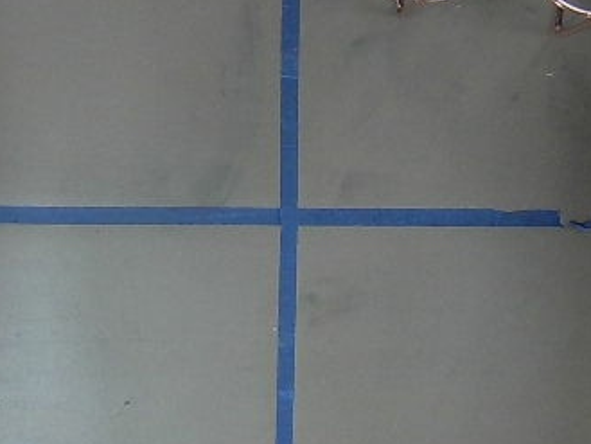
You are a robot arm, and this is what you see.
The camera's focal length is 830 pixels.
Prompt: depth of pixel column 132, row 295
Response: ~18.5 in.

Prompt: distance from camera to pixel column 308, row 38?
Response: ~18.1 in.

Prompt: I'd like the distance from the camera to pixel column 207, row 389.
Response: ~18.8 in.

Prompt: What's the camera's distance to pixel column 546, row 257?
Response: ~18.8 in.

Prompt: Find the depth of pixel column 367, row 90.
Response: ~18.3 in.

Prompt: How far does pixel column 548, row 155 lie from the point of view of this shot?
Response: ~18.6 in.

